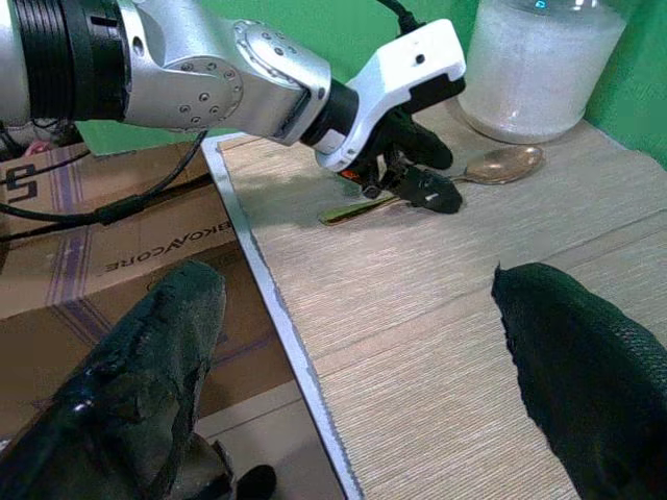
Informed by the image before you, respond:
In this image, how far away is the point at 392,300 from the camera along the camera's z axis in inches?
11.78

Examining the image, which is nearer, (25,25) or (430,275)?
(25,25)

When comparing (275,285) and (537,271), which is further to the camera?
(275,285)

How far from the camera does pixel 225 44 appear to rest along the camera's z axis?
0.727ft

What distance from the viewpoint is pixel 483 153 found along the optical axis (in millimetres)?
399

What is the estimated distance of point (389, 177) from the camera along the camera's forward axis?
0.321 metres

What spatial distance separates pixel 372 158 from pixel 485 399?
178 mm

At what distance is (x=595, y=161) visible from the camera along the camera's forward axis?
38.6cm

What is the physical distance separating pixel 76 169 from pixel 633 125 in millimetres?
759

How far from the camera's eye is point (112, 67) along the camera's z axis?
19.7 centimetres

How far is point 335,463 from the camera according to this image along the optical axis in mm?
236

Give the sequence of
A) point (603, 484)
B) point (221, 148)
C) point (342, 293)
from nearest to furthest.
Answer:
point (603, 484), point (342, 293), point (221, 148)

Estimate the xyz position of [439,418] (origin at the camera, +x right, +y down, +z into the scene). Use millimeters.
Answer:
(62, 100, 245)

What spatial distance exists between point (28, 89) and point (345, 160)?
18.2 cm

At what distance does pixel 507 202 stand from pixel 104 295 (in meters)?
0.472

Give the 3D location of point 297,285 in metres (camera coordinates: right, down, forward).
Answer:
(-0.026, 0.029, 0.310)

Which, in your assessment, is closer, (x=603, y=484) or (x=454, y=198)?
(x=603, y=484)

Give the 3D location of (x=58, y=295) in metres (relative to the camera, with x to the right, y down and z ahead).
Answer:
(-0.337, 0.061, 0.520)

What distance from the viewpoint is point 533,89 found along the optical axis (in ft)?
1.161

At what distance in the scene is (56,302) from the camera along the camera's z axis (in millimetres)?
511

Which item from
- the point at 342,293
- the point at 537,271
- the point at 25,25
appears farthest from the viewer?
the point at 342,293

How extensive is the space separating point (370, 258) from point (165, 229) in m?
0.371
